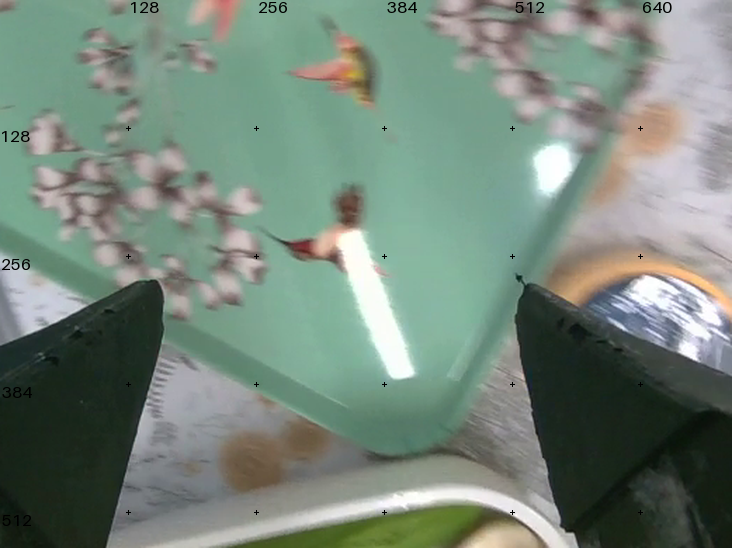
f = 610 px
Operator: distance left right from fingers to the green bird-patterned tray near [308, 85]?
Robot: 1.9 cm left or so.
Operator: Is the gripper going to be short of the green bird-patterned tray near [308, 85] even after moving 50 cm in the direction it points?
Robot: No
